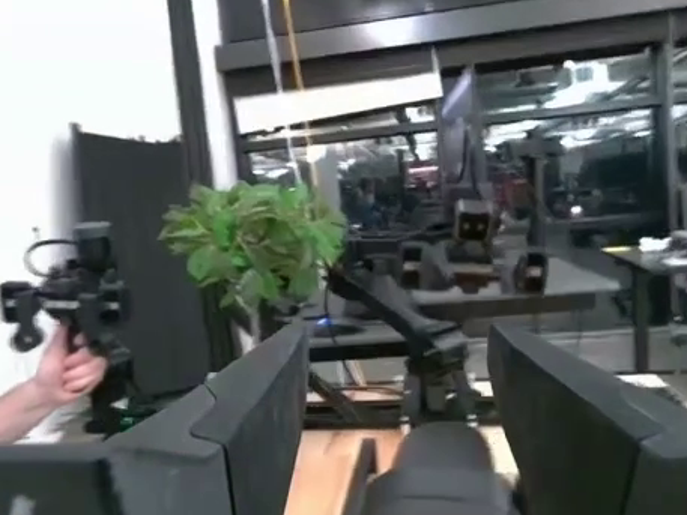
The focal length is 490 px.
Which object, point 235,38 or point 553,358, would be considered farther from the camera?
point 235,38

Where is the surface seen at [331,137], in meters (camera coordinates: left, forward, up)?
(0.085, 3.612, 0.886)

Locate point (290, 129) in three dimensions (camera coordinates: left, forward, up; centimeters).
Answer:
(37.8, 355.8, 92.5)

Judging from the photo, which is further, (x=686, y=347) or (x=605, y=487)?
(x=686, y=347)

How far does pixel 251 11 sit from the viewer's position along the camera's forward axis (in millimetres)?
3345

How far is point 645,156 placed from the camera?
137.53 inches

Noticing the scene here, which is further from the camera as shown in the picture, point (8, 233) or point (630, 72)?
point (630, 72)

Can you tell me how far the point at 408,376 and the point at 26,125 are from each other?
3055mm

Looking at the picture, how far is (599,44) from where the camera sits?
3.02 m

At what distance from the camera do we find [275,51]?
3375mm

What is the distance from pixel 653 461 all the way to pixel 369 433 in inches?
31.01

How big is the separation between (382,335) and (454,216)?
500 mm

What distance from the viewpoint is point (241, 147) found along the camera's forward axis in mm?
3593

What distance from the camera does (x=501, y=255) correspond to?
2.120 ft

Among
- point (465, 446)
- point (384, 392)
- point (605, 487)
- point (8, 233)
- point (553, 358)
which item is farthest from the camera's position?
point (8, 233)

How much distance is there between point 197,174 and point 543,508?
78.9 cm

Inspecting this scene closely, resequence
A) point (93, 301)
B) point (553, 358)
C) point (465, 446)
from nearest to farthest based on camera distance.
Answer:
point (553, 358) → point (465, 446) → point (93, 301)

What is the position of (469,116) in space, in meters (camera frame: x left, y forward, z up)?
(-0.312, 1.196, 0.348)

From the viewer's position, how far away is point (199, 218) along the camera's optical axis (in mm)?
653

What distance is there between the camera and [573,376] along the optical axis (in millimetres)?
77

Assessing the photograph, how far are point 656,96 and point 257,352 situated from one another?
4170 millimetres

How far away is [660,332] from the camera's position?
3.39m

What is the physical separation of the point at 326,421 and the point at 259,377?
80.1 cm
